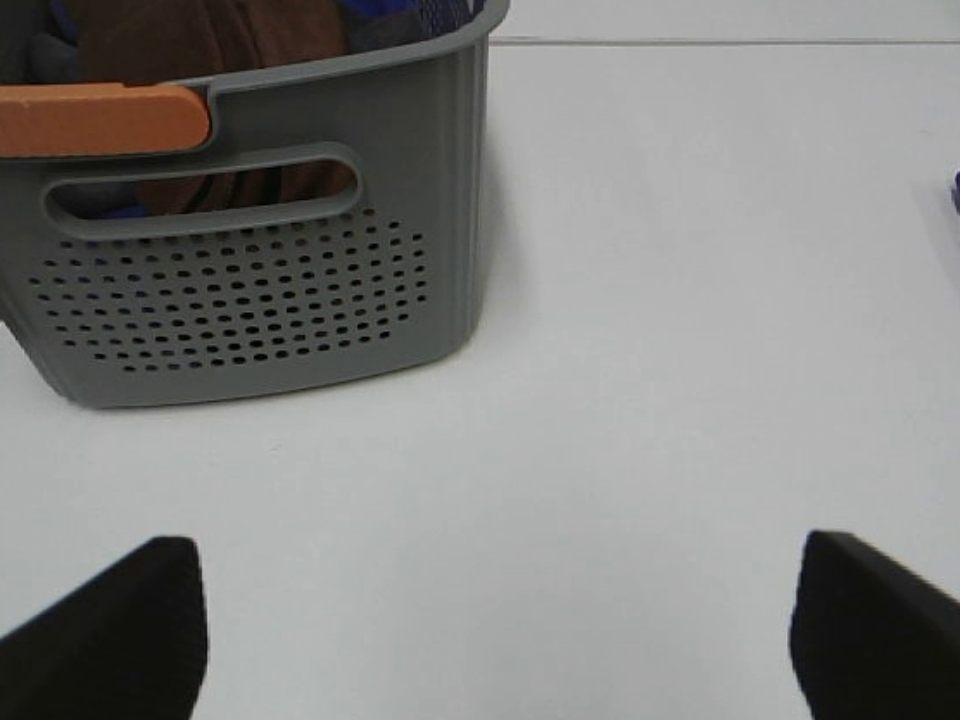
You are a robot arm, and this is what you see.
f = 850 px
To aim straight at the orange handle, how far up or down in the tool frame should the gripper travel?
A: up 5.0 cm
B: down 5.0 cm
A

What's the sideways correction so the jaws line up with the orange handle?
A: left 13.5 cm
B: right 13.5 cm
A

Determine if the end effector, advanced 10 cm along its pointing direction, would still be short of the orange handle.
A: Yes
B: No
A

